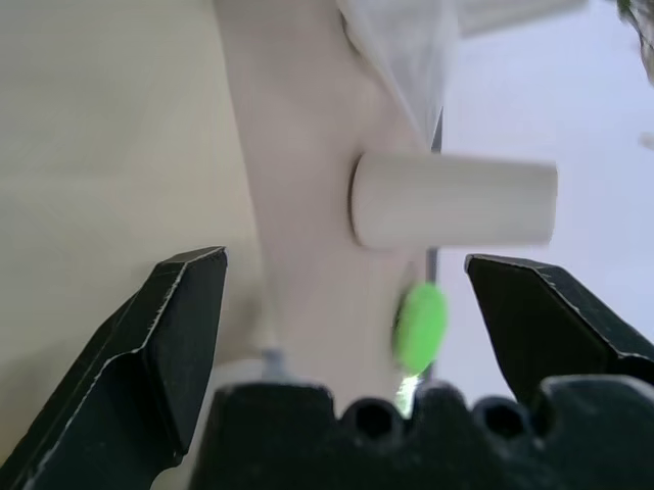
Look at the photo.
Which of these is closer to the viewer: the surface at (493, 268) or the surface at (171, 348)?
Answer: The surface at (171, 348)
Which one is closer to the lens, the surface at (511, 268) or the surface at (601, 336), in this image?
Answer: The surface at (601, 336)
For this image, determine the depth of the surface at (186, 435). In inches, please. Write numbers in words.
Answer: Three inches
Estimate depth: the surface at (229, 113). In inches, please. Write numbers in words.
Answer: Five inches
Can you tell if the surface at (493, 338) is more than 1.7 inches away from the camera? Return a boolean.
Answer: True
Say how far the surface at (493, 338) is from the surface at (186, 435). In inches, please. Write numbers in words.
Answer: Three inches
